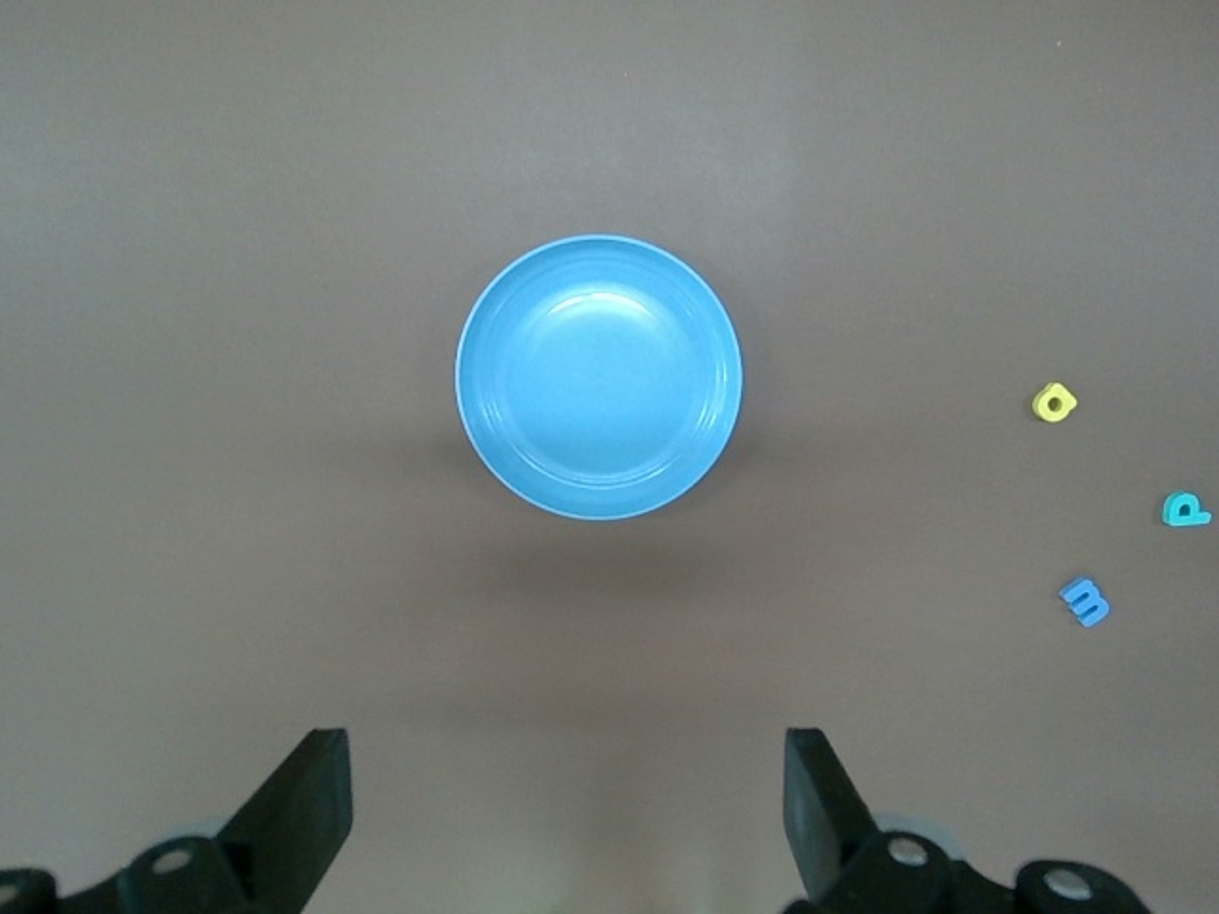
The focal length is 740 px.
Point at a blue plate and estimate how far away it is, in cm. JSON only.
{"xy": [599, 376], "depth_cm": 52.7}
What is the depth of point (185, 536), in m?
0.560
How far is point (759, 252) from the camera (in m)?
0.513
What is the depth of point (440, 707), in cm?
59.4
